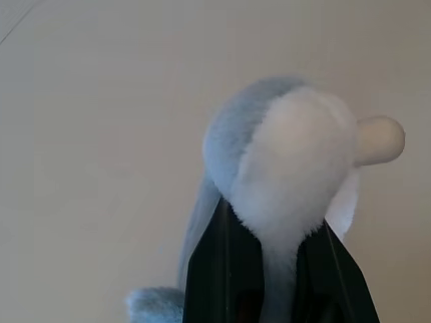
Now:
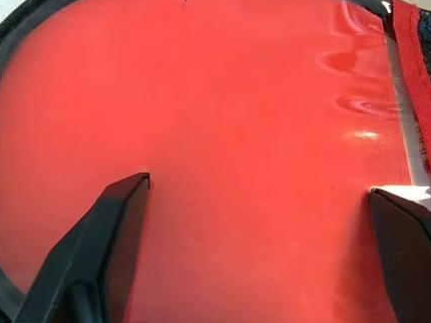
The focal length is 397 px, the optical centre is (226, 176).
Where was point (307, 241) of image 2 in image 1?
out of view
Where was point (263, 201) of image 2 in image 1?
out of view
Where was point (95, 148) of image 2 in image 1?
out of view
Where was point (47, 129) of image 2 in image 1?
out of view
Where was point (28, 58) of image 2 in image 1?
out of view
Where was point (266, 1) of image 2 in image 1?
out of view
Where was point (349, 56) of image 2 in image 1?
out of view
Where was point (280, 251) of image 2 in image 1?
out of view
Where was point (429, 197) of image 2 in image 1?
out of view
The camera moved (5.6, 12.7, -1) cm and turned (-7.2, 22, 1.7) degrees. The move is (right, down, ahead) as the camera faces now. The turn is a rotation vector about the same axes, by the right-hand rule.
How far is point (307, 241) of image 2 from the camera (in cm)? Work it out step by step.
Same point in image 1: out of view, so can't triangulate
Depth by eye ≈ 13.1 cm
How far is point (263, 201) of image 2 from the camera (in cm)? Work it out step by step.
Same point in image 1: out of view, so can't triangulate
Depth by eye ≈ 13.6 cm
